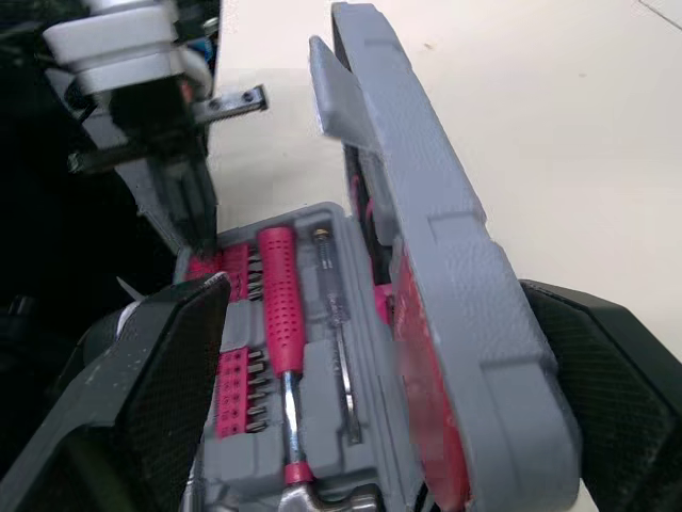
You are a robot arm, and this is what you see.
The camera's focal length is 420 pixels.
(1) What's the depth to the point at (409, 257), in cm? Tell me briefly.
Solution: The point at (409, 257) has a depth from the camera of 7.7 centimetres.
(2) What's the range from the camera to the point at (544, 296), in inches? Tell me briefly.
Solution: From the viewpoint of this photo, the point at (544, 296) is 3.0 inches away.
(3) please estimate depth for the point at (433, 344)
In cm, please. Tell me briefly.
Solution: The point at (433, 344) is at a depth of 6.7 centimetres.
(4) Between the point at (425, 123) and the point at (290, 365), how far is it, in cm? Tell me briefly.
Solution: The straight-line distance between the point at (290, 365) and the point at (425, 123) is 15.2 centimetres.
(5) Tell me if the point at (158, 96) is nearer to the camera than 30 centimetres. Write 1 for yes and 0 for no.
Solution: 1
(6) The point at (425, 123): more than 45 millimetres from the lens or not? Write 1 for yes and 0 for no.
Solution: 1
